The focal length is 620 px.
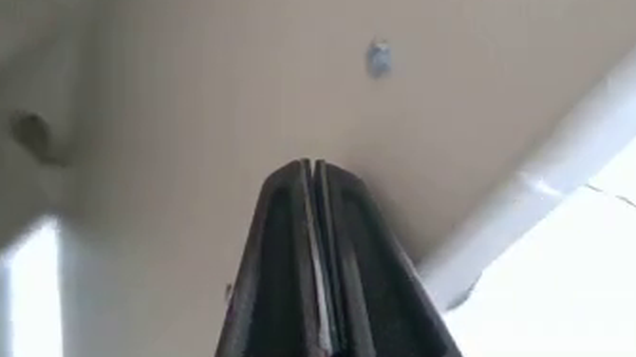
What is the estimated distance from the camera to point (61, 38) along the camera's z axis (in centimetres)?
50.0

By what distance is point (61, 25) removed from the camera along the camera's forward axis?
1.587 ft

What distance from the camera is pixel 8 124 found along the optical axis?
1.955 ft

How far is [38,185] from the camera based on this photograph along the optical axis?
2.097 ft

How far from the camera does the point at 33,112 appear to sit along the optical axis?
57.2cm

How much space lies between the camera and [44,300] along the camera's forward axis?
71.7 centimetres
